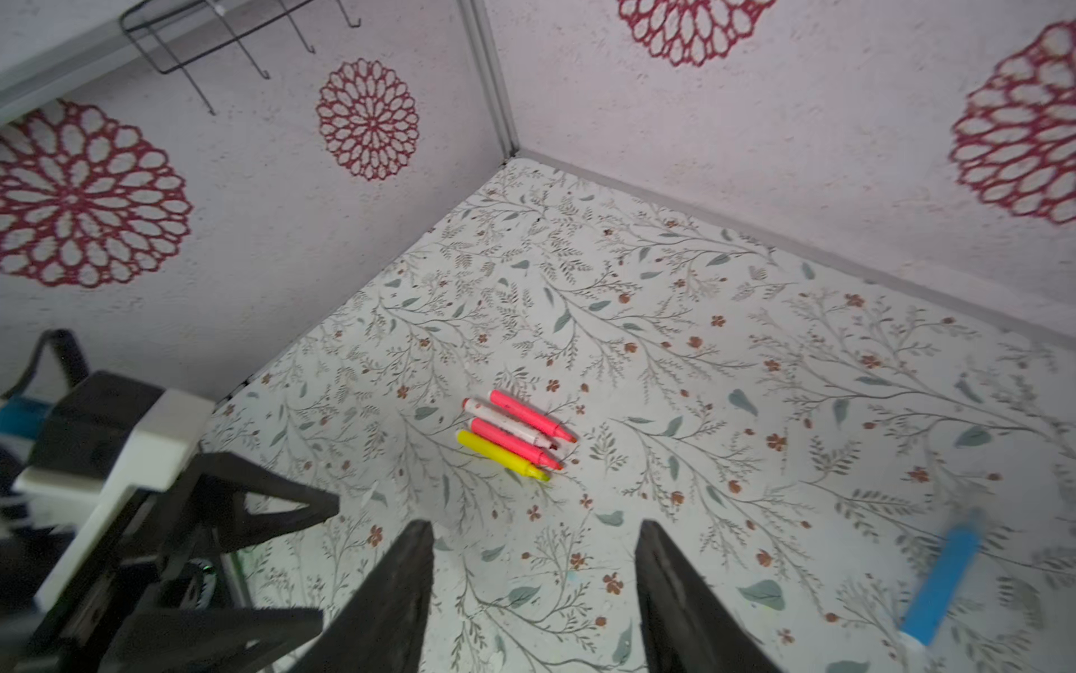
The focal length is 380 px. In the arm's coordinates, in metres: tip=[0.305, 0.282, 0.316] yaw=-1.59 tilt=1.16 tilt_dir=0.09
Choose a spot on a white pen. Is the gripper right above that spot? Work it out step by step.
White pen: at (479, 410)
Going straight down, the gripper lands at: (620, 619)
Error right in the image ~ -0.136 m
Error up in the image ~ 0.190 m
Image right, in the arm's axes = (cos(yaw), sin(yaw)) = (cos(-1.59), sin(-1.59)) = (-0.019, -1.000)
Image up, in the arm's axes = (-sin(yaw), cos(yaw)) = (1.000, -0.019)
Move = error right * image right + error up * image up = -0.136 * (-0.019, -1.000) + 0.190 * (1.000, -0.019) = (0.193, 0.132) m
New position = tip + move = (0.305, 0.282) + (0.193, 0.132) = (0.498, 0.414) m
Length of the move = sqrt(0.193**2 + 0.132**2) = 0.234 m
Lined up (within 0.02 m)? 0.234 >= 0.02, so no
